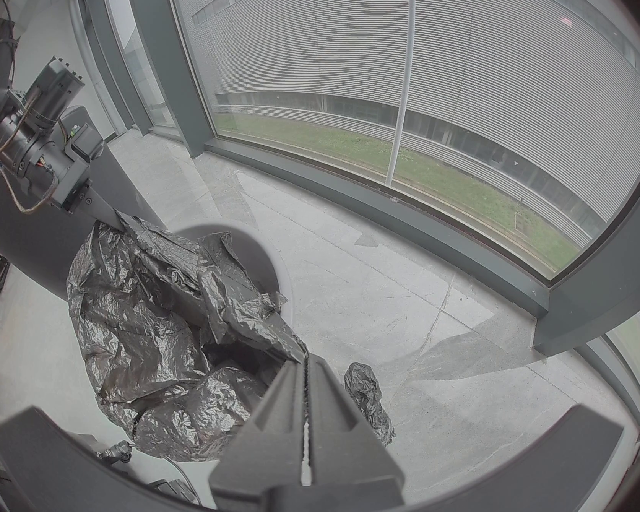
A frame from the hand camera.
<question>Give the depth of point [389, 281] relative to the camera.</question>
<answer>approx. 39.7 centimetres</answer>
<question>Is the gap between the camera and point [294, 280] smaller than 20 centimetres?</question>
<answer>no</answer>
<question>How far is point [441, 233] away from point [153, 165]?</question>
<answer>approx. 127.2 centimetres</answer>
<question>How far away from the viewer does point [153, 165] sit?</question>
<answer>approx. 77.1 centimetres</answer>
<question>camera to point [373, 399] distance pls</question>
<answer>approx. 25.3 centimetres</answer>
